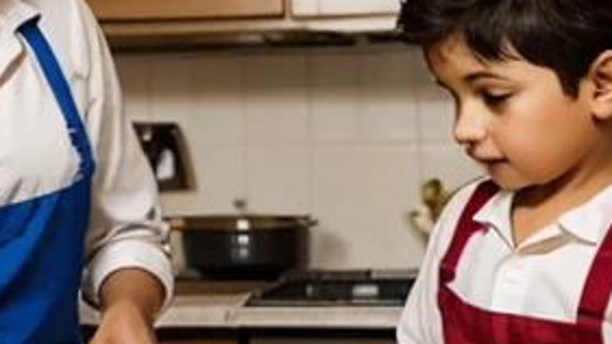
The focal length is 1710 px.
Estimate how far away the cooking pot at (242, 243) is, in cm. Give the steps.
Endpoints: (169, 222), (316, 222)
True size ≈ 26.7 cm
Size in the image = 316 − 169 = 147 px
Distance from the camera = focal length × true size / size in the image = 1710 × 26.7 / 147 = 310.6 cm
